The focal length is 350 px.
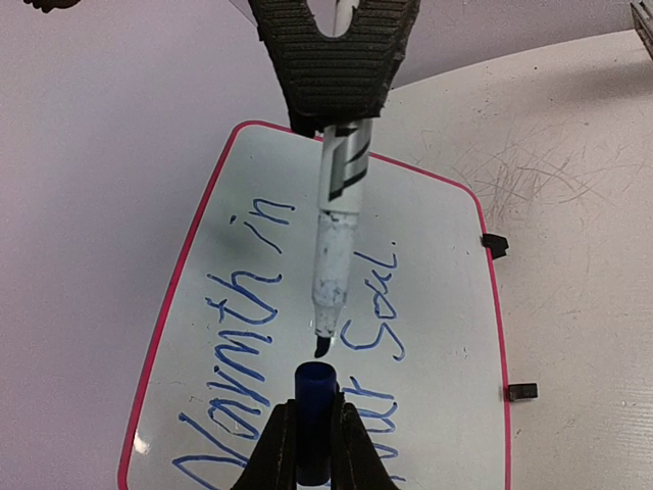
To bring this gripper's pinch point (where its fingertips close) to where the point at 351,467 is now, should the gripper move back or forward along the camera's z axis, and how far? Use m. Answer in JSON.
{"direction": "back", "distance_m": 0.032}

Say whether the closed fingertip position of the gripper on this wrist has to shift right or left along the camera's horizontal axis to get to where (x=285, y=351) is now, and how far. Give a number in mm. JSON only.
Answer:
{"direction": "left", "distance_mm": 22}

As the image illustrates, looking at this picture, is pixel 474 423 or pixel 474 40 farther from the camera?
pixel 474 40

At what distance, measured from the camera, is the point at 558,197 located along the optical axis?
32.6 centimetres

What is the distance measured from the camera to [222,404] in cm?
18.9

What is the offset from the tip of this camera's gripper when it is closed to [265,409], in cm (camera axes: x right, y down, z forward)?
(-3.2, 5.3, 10.1)

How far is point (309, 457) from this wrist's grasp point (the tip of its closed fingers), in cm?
1.4

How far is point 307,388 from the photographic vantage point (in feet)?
0.274

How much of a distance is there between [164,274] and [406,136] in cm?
49.6

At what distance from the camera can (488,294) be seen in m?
0.299

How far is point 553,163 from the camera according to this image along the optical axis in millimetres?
350

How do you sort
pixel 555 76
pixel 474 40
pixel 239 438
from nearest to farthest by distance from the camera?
pixel 239 438 < pixel 555 76 < pixel 474 40

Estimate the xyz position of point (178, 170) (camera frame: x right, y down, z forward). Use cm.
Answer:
(-26.2, -12.7, 60.7)

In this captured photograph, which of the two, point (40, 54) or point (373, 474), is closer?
point (373, 474)

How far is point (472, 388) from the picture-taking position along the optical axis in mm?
242

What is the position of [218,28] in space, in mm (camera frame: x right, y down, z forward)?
(-220, -467, 654)

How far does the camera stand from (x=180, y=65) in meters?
0.600

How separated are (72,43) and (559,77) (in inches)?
32.20

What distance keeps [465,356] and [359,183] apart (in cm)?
24.4

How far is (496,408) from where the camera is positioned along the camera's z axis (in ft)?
0.778

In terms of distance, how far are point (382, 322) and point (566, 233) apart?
22.8cm

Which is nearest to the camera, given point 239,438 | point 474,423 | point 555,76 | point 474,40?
point 239,438

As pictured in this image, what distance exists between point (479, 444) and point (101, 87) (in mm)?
724

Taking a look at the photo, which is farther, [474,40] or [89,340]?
[474,40]

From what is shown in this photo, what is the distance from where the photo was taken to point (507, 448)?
21.8cm

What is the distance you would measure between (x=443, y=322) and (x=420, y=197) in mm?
132

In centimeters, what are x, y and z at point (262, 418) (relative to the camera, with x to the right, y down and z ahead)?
(-3.4, 10.9, 19.1)
